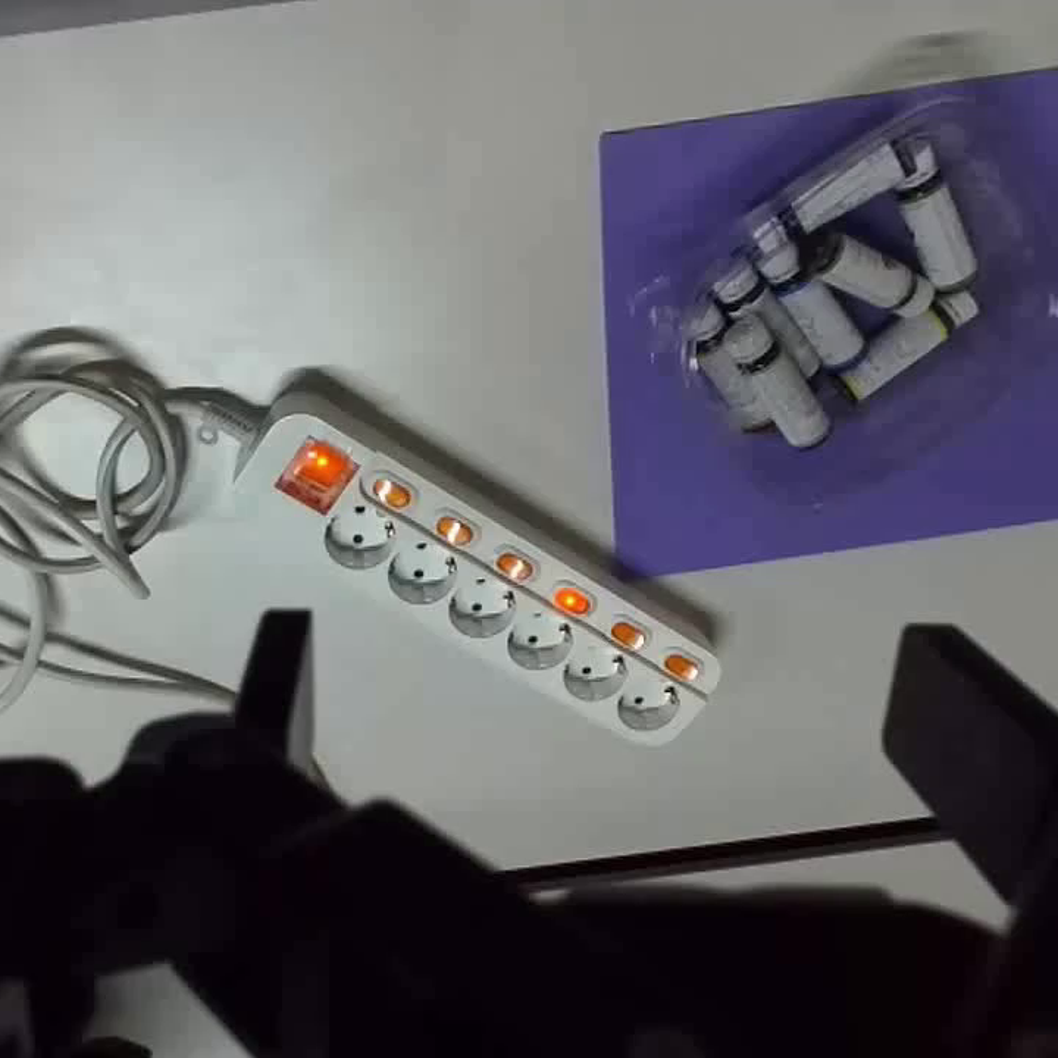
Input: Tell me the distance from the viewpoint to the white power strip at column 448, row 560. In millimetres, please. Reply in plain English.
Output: The distance between the lens and the white power strip at column 448, row 560 is 613 mm.
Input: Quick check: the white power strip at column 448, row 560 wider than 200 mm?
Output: No
